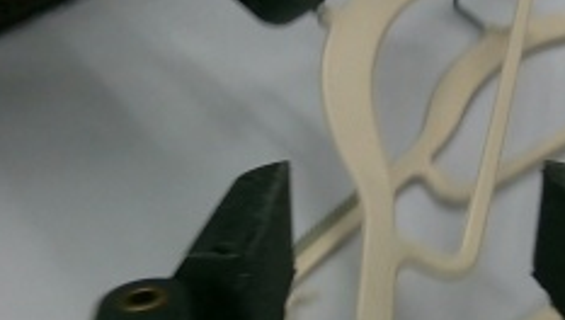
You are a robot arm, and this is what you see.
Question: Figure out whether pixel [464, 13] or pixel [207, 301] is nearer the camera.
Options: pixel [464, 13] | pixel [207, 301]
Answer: pixel [207, 301]

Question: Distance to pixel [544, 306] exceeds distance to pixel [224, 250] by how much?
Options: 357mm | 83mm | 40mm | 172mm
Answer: 83mm

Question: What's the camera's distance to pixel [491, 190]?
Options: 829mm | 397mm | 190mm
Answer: 190mm

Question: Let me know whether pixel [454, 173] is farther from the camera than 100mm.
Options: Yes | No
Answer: Yes

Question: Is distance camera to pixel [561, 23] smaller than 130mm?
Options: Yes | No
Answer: No

